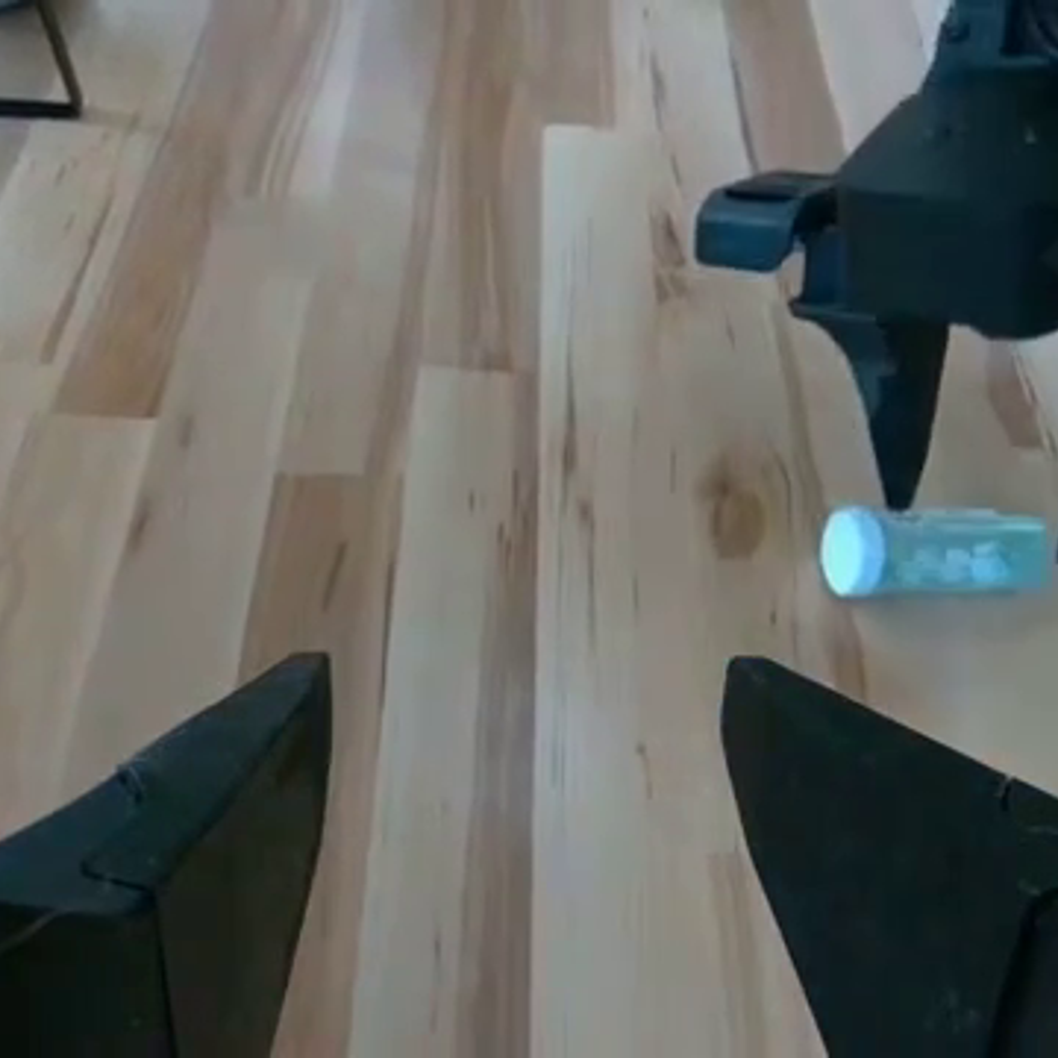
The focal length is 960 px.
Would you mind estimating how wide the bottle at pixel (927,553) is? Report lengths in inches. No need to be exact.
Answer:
1 inch
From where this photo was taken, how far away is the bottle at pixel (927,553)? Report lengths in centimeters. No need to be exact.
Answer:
29 centimeters
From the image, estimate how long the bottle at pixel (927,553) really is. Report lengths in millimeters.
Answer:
70 millimeters
